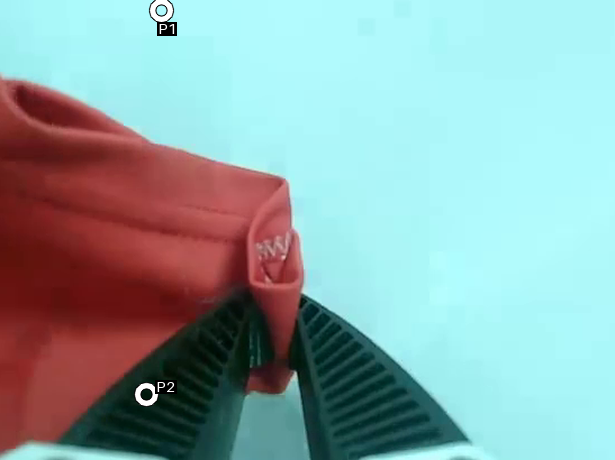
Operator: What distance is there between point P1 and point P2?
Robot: Just about 26 cm.
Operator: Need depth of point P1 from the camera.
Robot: Maybe 29 cm.
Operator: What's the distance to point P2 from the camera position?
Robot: Approximately 9 cm.
